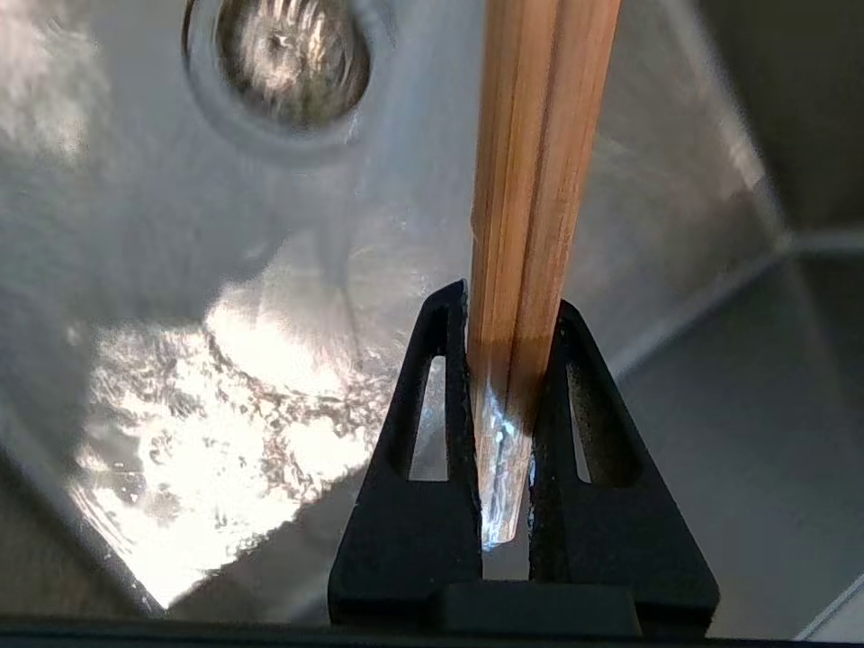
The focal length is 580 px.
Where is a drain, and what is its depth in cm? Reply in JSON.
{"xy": [283, 58], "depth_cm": 30.4}
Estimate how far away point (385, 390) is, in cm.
33.9
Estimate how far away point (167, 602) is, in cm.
30.8
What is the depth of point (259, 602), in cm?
32.2
